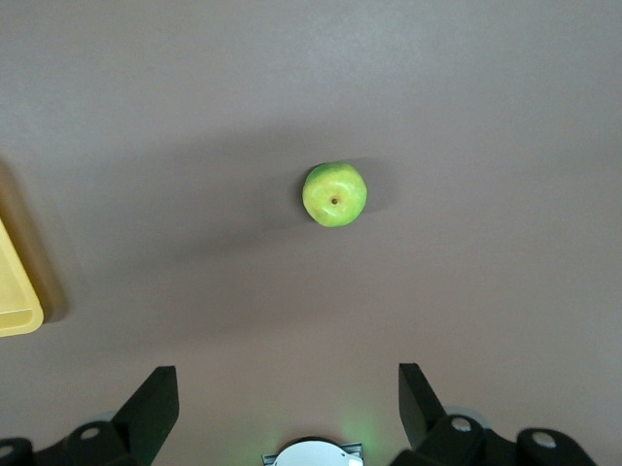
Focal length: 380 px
Q: will need to grip the apple, how wide is it
A) 4.6 cm
B) 7.8 cm
C) 1.5 cm
D) 2.6 cm
A: B) 7.8 cm
Q: Order the tray and the apple by distance to the camera: which is closest?
A) the apple
B) the tray
A: A) the apple
